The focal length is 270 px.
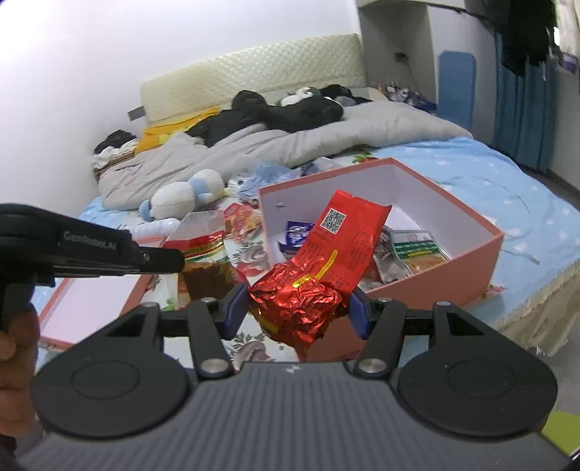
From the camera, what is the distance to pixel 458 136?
2.807 ft

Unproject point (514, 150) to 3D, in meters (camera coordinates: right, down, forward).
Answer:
(1.901, -0.640, 1.669)

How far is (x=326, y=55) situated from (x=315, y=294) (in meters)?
2.144

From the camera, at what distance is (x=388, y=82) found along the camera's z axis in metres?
1.934

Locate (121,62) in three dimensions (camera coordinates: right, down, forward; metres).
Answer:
(-1.452, -1.374, 1.622)

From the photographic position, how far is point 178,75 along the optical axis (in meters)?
1.737

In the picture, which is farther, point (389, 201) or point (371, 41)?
point (371, 41)

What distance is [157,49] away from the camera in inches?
64.68

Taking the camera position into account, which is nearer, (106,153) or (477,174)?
(477,174)

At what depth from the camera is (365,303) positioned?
0.104 meters

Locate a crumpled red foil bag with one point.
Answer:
(326, 261)

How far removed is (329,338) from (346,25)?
90.93 inches

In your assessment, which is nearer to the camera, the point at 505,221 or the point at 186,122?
the point at 505,221

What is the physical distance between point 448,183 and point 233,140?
0.751 meters

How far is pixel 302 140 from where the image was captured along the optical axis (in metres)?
0.891

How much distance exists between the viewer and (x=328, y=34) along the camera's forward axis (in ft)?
5.781

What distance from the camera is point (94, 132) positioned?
1.696 meters

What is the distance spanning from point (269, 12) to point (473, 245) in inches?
85.58
